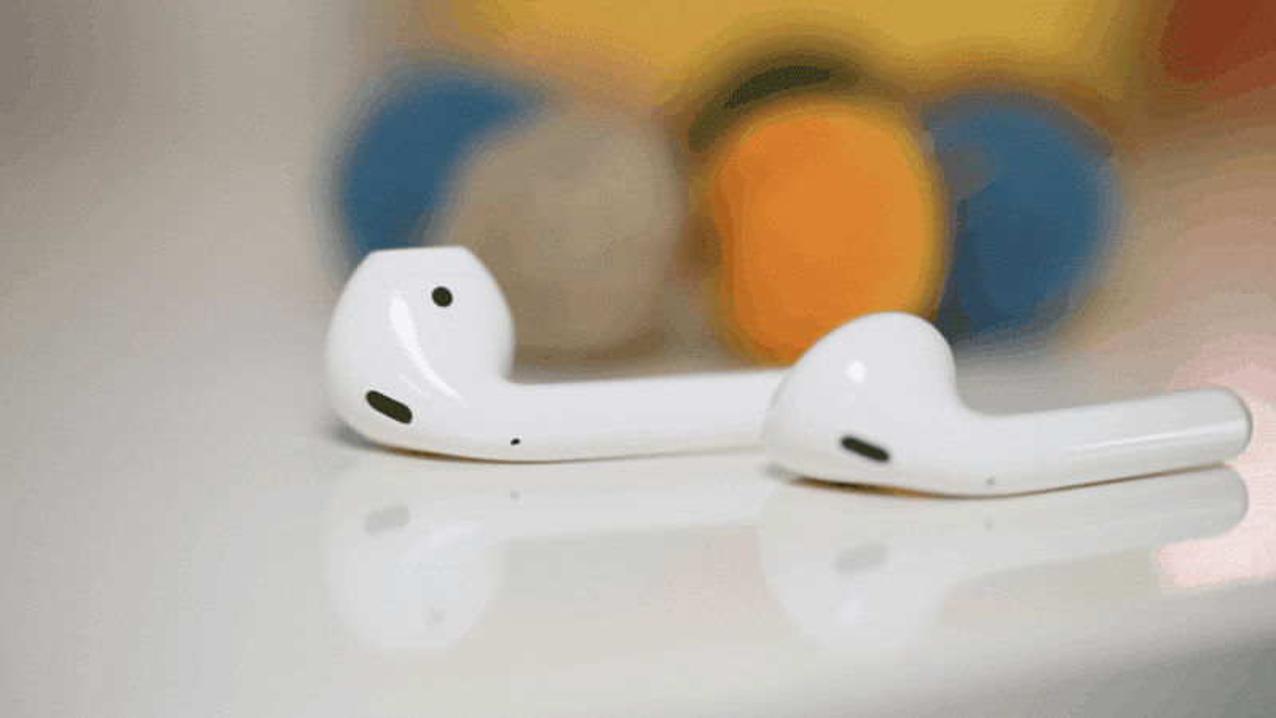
**The spot at 806,286 is how far from the earbud stem near 1115,439?
A) 8 centimeters
B) 5 centimeters**
B) 5 centimeters

**The spot at 500,85 is how far from the white earbud near 959,447?
A) 5 centimeters
B) 9 centimeters
C) 2 centimeters
D) 3 centimeters**
B) 9 centimeters

**The spot at 893,414 is how far from the spot at 865,118?
A) 6 centimeters
B) 3 centimeters
C) 12 centimeters**
A) 6 centimeters

**Checking: how far is the white earbud near 959,447 from my camera right now?
A) 12 centimeters
B) 8 centimeters**
A) 12 centimeters

**What's the camera's distance to the spot at 865,118?
A) 29 centimeters
B) 17 centimeters**
B) 17 centimeters

